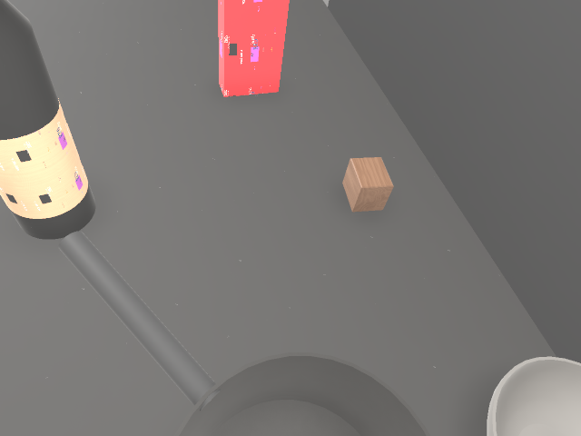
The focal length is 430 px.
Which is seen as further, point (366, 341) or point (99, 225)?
point (99, 225)

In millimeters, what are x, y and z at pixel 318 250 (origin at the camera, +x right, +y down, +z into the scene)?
(35, 41, 544)

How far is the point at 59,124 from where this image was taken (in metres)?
0.423

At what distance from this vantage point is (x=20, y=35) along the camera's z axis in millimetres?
348

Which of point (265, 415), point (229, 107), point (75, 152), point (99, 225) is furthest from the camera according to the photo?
point (229, 107)

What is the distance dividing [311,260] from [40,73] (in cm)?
34.2

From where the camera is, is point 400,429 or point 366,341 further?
point 366,341

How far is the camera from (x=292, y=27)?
34.34 inches

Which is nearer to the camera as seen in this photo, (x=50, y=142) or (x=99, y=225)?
(x=50, y=142)

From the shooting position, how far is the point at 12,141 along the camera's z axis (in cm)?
39.0

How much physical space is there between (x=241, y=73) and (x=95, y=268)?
44.3cm

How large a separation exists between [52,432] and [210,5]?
804 mm

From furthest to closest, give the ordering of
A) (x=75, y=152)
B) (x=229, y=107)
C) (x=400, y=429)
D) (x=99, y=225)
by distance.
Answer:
1. (x=229, y=107)
2. (x=99, y=225)
3. (x=75, y=152)
4. (x=400, y=429)

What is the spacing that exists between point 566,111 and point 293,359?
1.506ft

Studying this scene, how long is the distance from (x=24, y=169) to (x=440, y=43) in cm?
65.7

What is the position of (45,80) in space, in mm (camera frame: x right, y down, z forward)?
(-221, -124, 389)

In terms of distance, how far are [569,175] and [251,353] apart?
1.469 feet

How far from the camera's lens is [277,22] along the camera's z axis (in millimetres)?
634

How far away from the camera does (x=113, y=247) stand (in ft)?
1.673

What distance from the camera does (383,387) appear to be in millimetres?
334

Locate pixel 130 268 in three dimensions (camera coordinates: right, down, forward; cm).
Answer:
(-18.5, 5.8, 49.6)

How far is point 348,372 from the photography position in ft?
1.147

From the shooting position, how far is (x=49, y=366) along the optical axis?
42.0 cm
